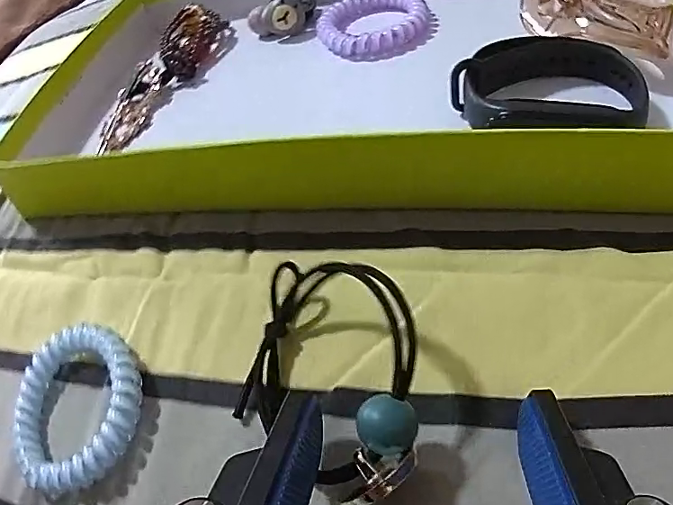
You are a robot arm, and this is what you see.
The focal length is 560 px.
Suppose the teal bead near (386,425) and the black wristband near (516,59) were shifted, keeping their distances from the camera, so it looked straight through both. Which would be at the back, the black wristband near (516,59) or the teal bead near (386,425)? The black wristband.
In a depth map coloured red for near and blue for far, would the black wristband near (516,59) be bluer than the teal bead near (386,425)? Yes.
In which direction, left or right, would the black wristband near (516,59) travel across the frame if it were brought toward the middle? Left.
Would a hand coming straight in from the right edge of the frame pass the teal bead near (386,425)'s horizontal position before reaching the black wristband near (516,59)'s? No.
